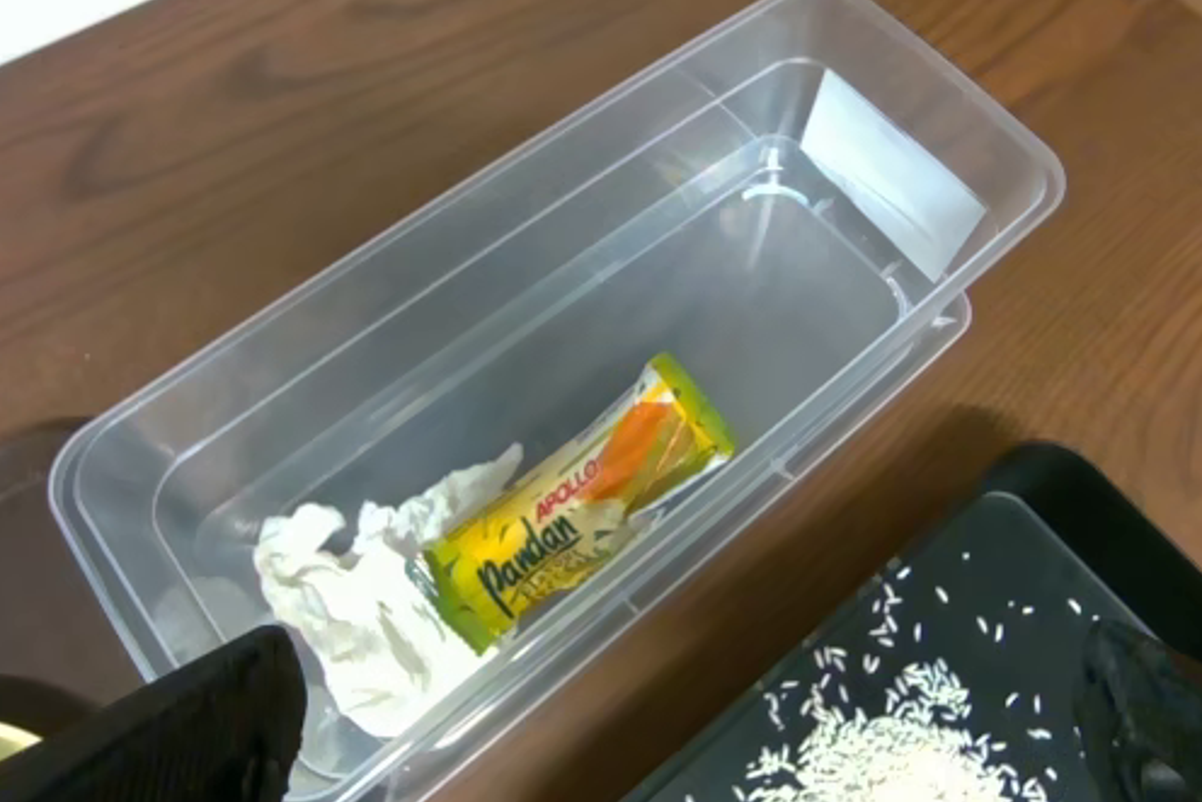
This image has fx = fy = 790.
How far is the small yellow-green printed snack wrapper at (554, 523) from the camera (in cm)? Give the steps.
Real size ~ 13.3 cm
Endpoints: (443, 617), (705, 398)
Size in the image = sqrt((705 - 443)**2 + (617 - 398)**2) = 341 px
Depth = focal length * real size / size in the image = 790 * 13.3 / 341 = 30.8 cm
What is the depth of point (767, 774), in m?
0.288
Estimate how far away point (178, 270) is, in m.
0.360
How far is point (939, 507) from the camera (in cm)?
33.5
